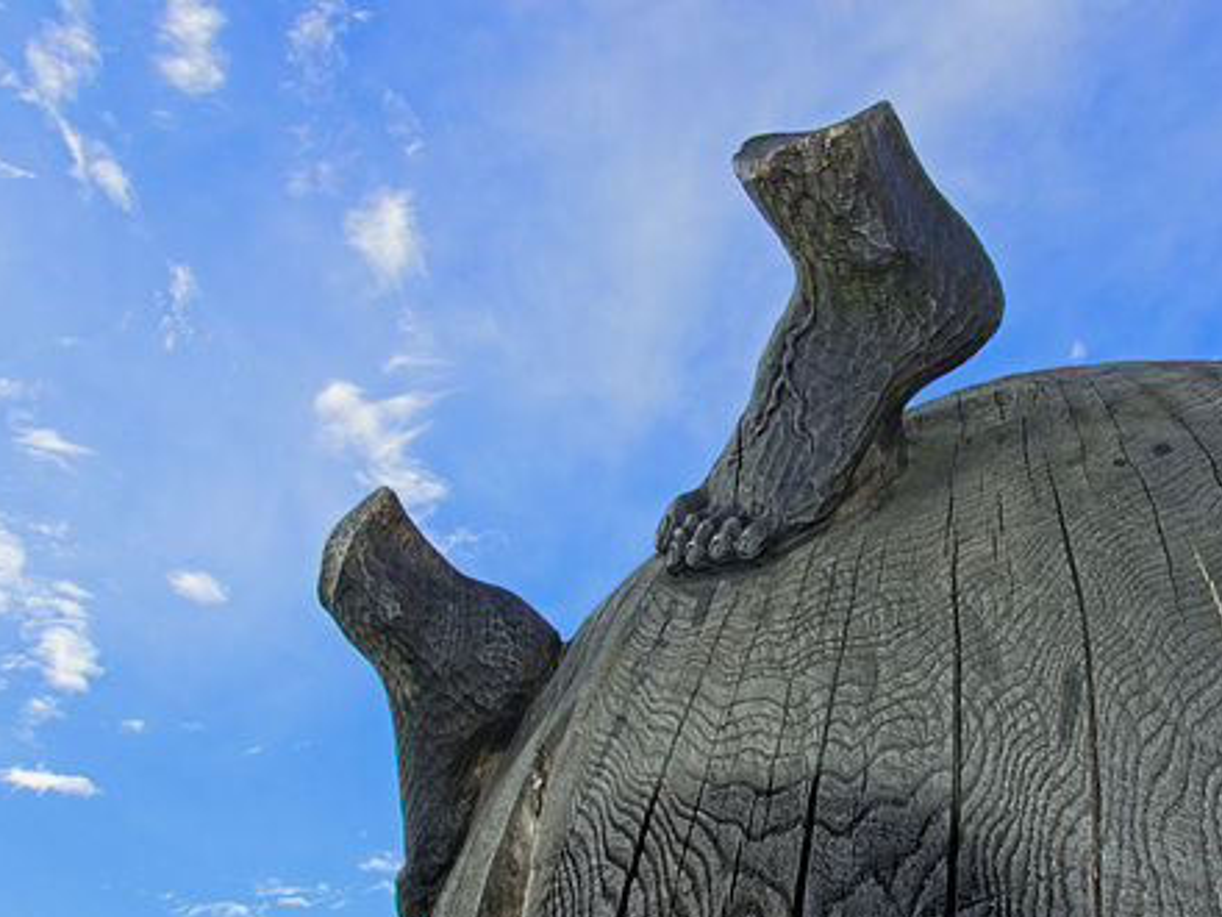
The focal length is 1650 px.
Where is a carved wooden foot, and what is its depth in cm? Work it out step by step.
Position in the image: (837, 332)
Edge pixels: (748, 559), (909, 143)
Size in pixels = sqrt((909 - 748)**2 + (559 - 143)**2) = 446 px
Real size ~ 27.0 cm
Depth = focal length * real size / size in pixels = 1650 * 27.0 / 446 = 99.9 cm
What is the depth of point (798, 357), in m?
1.026
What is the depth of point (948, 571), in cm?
88.6
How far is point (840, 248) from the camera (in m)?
0.977
